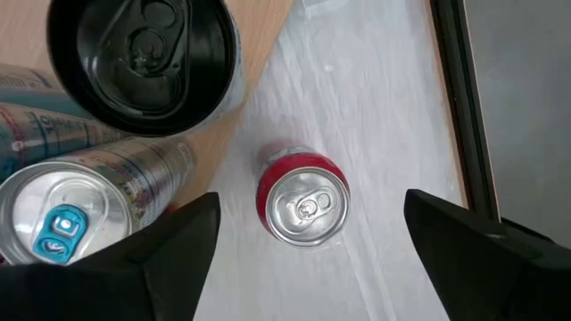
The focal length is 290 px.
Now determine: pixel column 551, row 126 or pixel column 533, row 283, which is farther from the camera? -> pixel column 551, row 126
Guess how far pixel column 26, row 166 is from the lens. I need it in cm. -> 12.0 centimetres
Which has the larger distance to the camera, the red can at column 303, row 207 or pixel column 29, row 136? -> the red can at column 303, row 207
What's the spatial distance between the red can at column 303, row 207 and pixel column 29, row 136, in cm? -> 14.2 centimetres
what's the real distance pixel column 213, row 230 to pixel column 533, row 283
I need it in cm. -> 8.3 centimetres
